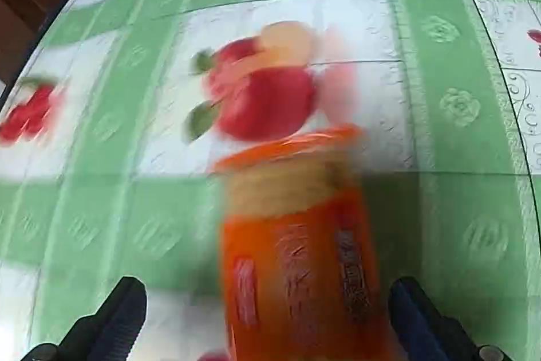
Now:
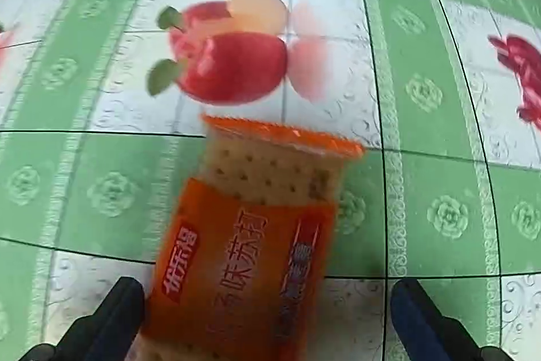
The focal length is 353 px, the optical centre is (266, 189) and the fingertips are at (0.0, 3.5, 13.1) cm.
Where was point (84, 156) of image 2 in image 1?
[136, 201]
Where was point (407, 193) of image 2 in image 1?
[442, 218]
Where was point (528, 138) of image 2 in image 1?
out of view
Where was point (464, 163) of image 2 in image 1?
[504, 178]
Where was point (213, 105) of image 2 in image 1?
[249, 143]
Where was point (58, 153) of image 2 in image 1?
[112, 200]
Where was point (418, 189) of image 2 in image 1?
[455, 212]
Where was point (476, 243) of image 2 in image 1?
[517, 264]
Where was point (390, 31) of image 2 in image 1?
[421, 44]
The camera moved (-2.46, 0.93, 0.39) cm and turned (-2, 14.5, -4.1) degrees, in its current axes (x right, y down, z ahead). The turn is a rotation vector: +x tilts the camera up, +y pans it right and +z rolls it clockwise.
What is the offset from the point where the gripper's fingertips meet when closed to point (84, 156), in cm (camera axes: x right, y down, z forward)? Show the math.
In image 1: (136, 201)
Lens distortion: too large to triangulate
Depth by eye ~ 14.7 cm
Right of the camera ~ -8.4 cm
Down from the camera ~ -1.5 cm
From the fingertips = (right, down, depth) - fingertips = (-8.4, -1.5, 14.7) - (0.0, 3.5, 13.1) = (-8.4, -5.0, 1.6) cm
Is that point where the fingertips would close? no
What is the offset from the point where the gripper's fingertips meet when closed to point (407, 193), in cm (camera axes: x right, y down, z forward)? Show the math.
In image 1: (442, 218)
Lens distortion: too large to triangulate
Depth by eye ~ 14.6 cm
Right of the camera ~ 6.2 cm
Down from the camera ~ 0.2 cm
From the fingertips = (right, down, depth) - fingertips = (6.2, 0.2, 14.6) - (0.0, 3.5, 13.1) = (6.2, -3.3, 1.5) cm
Is that point where the fingertips would close? no
